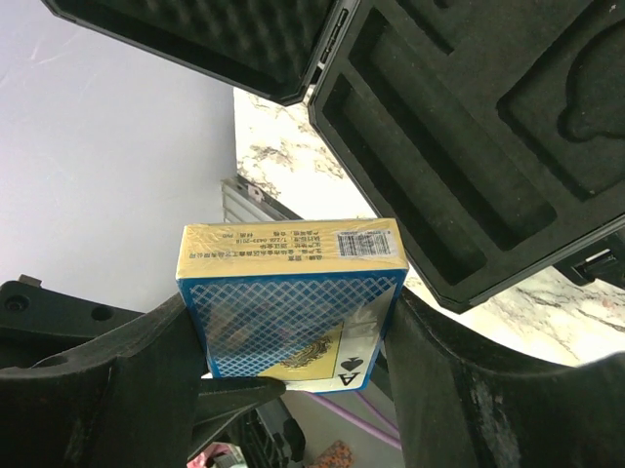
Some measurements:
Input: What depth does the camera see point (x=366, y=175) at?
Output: ~11.8 inches
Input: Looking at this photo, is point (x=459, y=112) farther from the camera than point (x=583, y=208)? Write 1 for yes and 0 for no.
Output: 1
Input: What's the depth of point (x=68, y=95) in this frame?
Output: ~17.0 inches
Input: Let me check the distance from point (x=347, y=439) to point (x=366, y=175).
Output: ~16.9 inches
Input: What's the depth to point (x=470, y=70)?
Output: ~8.3 inches
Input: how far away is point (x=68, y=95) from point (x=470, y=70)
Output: ~17.1 inches
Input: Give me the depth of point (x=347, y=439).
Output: ~21.9 inches
